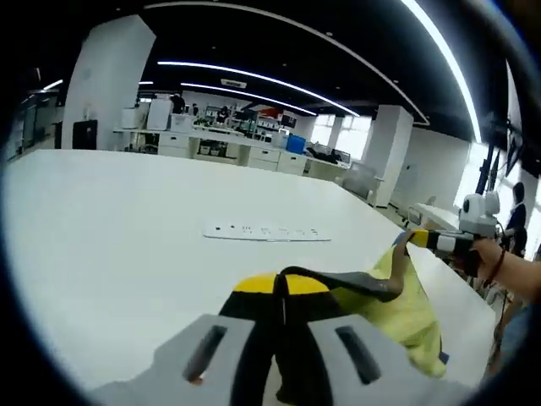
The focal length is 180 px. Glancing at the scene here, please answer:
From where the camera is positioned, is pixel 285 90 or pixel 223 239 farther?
pixel 285 90

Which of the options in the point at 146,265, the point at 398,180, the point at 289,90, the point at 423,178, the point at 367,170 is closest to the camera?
the point at 146,265

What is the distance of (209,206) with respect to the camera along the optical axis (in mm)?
421

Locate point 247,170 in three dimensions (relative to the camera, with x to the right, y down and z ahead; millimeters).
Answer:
(-147, -137, 831)

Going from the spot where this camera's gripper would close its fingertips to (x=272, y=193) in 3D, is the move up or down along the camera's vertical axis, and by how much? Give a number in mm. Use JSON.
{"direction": "up", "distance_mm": 72}

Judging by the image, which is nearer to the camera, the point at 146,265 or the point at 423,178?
the point at 146,265

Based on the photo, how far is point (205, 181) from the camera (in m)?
0.58

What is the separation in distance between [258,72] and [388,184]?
4.34 m

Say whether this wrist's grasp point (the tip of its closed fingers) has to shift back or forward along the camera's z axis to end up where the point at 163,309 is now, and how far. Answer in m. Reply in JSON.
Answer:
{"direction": "forward", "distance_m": 0.029}

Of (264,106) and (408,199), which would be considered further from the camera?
(264,106)

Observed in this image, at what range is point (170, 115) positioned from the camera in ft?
5.48

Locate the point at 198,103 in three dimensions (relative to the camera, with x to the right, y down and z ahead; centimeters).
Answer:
(-271.5, -324.5, 498.9)

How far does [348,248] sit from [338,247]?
0.03m

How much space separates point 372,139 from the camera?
153.01 inches

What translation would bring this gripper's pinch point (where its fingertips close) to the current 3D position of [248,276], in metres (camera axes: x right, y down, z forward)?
(-0.043, 0.068, 0.132)

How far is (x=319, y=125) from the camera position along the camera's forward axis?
5.79 m

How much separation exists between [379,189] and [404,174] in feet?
3.93

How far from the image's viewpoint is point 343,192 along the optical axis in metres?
0.91

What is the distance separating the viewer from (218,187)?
21.81 inches

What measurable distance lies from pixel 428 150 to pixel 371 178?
263.4cm

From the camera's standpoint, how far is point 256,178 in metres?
0.74

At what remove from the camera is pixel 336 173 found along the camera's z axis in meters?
2.86

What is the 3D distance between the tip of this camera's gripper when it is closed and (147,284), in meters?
0.19

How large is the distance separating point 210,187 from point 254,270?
353 millimetres

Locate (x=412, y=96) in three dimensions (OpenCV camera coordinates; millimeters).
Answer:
(2857, -2191, 2481)

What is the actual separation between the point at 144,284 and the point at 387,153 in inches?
174.30

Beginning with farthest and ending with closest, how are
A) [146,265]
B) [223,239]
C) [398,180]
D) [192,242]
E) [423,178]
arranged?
1. [398,180]
2. [423,178]
3. [223,239]
4. [192,242]
5. [146,265]
